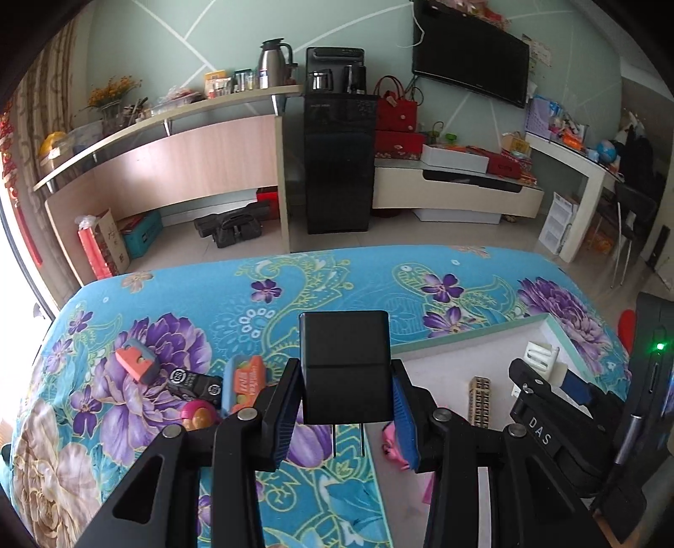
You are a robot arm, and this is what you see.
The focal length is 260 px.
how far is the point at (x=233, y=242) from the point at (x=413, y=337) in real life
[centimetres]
110.9
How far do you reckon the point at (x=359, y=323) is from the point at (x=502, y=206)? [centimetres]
174.1
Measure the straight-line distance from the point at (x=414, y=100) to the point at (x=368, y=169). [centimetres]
63.2
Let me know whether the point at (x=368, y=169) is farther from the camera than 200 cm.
no
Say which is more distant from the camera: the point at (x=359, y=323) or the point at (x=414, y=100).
point at (x=414, y=100)
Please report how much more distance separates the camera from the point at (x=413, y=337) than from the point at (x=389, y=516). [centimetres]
14.0
